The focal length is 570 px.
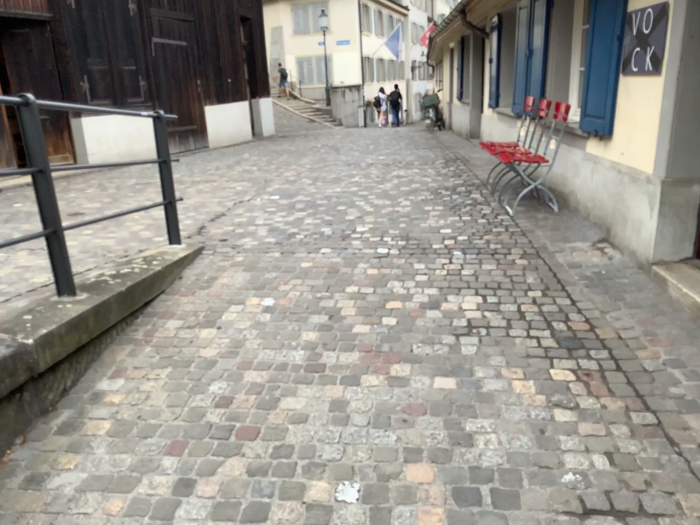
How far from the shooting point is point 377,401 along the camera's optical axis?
2.42 m

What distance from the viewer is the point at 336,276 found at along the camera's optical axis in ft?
12.4

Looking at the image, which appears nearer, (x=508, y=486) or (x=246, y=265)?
(x=508, y=486)

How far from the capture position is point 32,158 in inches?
106

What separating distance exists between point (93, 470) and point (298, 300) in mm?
1581

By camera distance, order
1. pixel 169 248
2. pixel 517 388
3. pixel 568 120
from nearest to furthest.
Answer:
pixel 517 388, pixel 169 248, pixel 568 120

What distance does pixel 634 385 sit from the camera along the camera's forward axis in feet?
7.97

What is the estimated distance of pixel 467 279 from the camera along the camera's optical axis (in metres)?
3.64

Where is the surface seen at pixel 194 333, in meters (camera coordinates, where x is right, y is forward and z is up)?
(-0.81, 3.09, -0.38)

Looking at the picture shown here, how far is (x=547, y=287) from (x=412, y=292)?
80cm

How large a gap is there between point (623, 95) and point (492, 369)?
2.20 m

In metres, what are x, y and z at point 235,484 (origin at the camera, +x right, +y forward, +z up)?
(-0.38, 2.00, -0.77)

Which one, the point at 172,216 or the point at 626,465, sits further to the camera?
the point at 172,216

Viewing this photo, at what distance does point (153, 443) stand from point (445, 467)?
1121 millimetres

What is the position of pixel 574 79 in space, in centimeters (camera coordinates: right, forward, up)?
(182, 453, 145)

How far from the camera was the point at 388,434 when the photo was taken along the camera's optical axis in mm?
2219

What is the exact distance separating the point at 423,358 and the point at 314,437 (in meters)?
0.75

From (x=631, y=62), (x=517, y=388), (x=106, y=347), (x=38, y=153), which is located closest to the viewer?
(x=517, y=388)

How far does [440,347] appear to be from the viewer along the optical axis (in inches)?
111

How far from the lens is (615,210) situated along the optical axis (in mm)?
3801

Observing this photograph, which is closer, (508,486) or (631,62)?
(508,486)

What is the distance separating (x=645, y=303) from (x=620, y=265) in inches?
21.9

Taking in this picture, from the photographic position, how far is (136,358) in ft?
9.37
